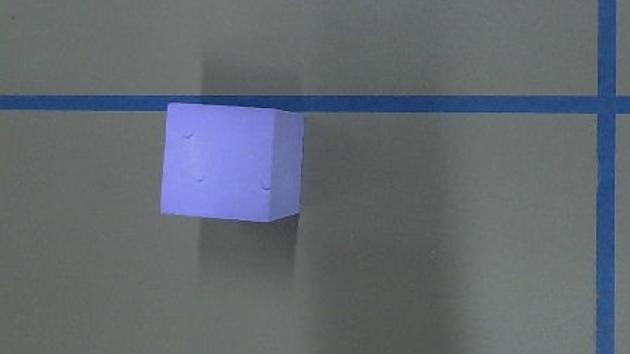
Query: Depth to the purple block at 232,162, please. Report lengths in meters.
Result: 0.346 meters.
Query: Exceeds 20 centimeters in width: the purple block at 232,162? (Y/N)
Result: N.
